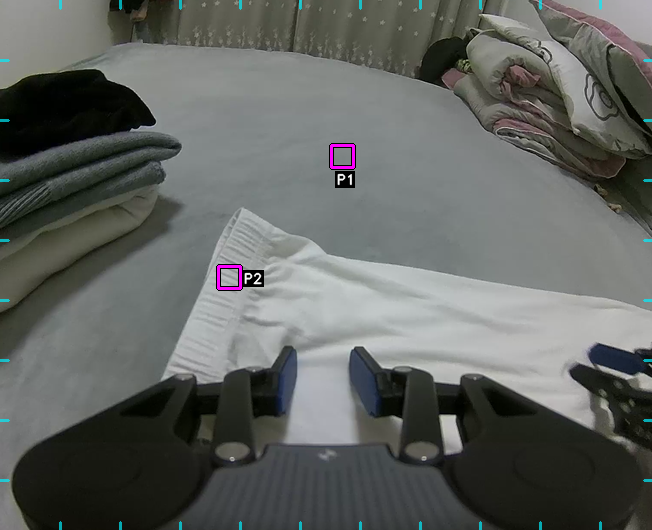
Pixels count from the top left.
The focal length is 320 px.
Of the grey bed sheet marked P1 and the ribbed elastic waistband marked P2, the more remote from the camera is the grey bed sheet.
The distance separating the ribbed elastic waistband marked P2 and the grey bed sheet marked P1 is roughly 24.9 centimetres.
